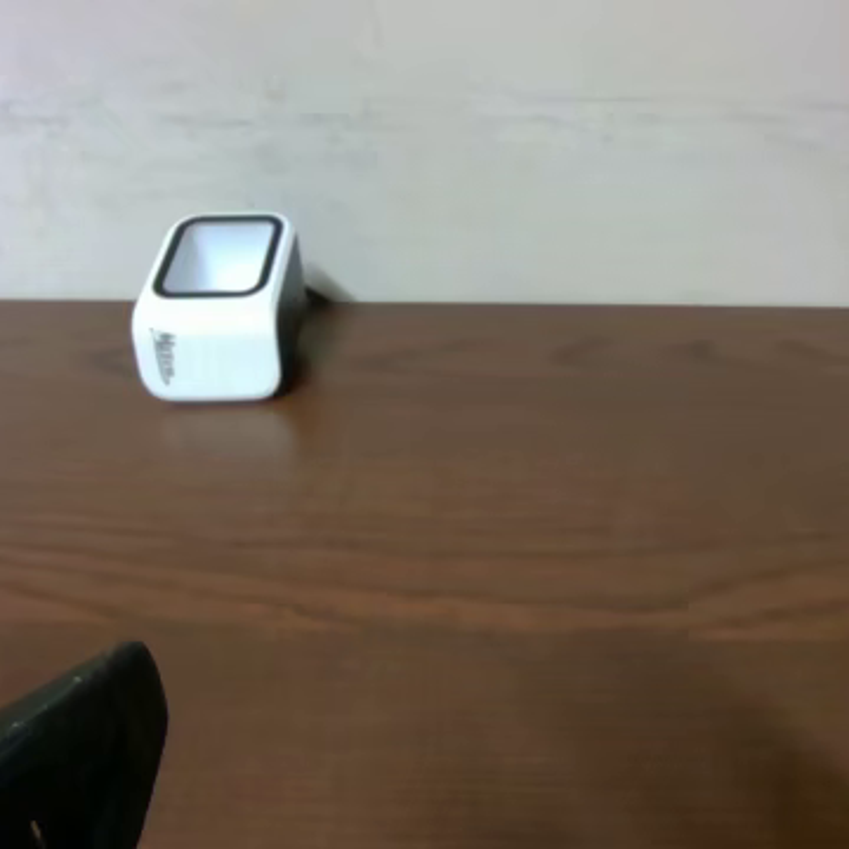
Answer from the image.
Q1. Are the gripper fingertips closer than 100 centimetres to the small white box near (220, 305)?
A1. yes

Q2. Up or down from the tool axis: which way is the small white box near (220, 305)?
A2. down

